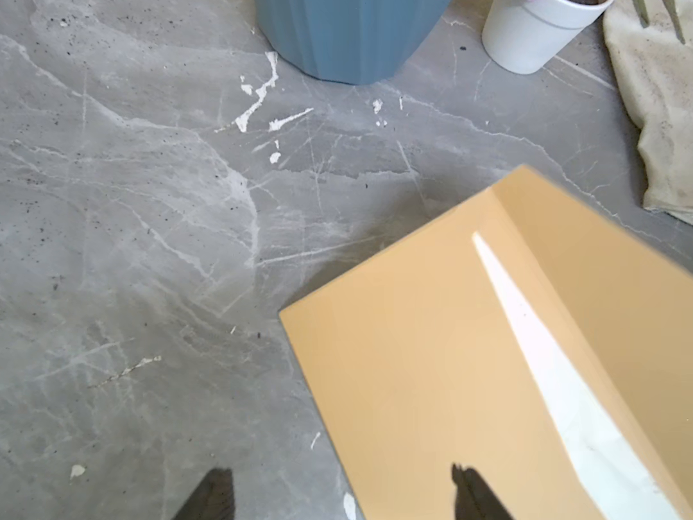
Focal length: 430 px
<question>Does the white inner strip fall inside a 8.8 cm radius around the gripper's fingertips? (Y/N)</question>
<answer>N.</answer>
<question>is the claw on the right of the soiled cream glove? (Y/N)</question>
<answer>N.</answer>
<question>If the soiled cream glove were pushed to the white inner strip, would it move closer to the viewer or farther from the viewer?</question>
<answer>Closer.</answer>
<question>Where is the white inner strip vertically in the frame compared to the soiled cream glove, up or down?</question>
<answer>Down.</answer>
